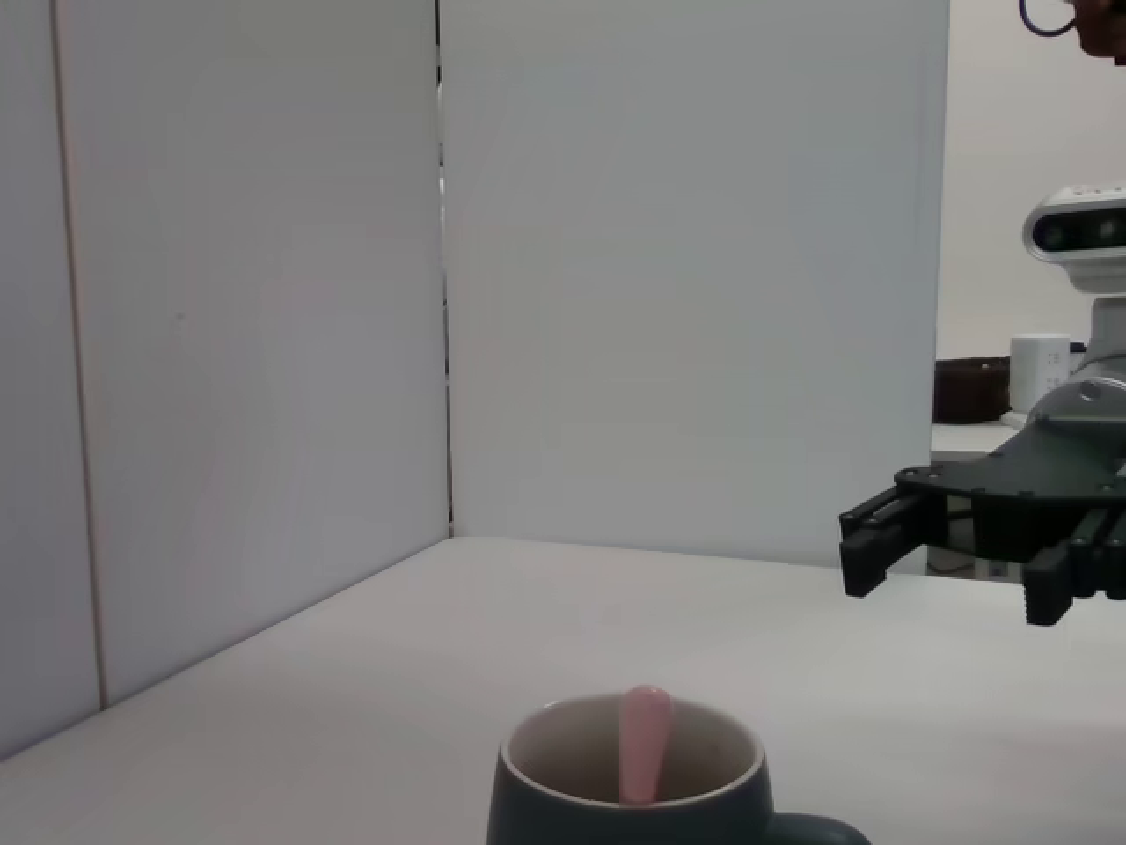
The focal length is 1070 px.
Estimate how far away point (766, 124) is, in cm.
83.5
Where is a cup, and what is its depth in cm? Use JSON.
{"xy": [556, 766], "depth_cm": 34.3}
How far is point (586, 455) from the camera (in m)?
0.933
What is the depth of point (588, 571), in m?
0.859
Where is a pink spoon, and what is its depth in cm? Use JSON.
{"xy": [646, 705], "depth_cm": 34.7}
